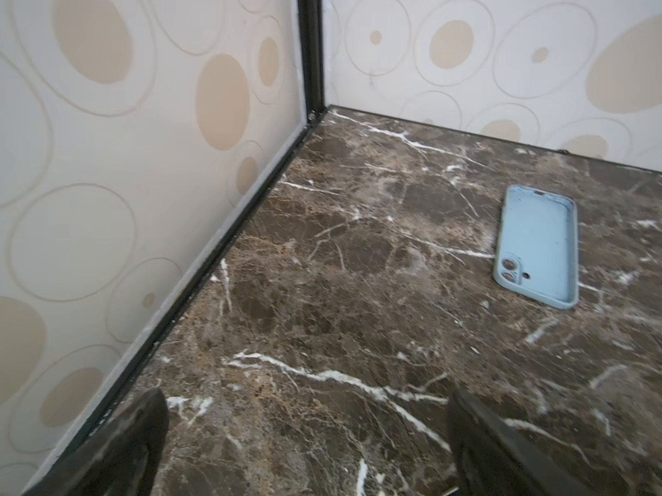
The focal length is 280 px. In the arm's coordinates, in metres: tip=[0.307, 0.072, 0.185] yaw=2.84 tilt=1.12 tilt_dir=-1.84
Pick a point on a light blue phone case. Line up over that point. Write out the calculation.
Light blue phone case: at (536, 265)
Where the gripper would land: (316, 447)
Error right in the image ≈ 0.248 m
Error up in the image ≈ 0.149 m
Image right, in the arm's axes = (cos(yaw), sin(yaw)) = (cos(2.84), sin(2.84)) = (-0.955, 0.297)
Image up, in the arm's axes = (-sin(yaw), cos(yaw)) = (-0.297, -0.955)
Move = error right × image right + error up × image up = 0.248 × (-0.955, 0.297) + 0.149 × (-0.297, -0.955) = (-0.281, -0.069) m
Target = tip + move = (0.307, 0.072) + (-0.281, -0.069) = (0.026, 0.003) m
Length of the move = √((-0.281)² + (-0.069)²) = 0.289 m
Lined up already (within 0.02 m)? 0.289 ≥ 0.02, so no
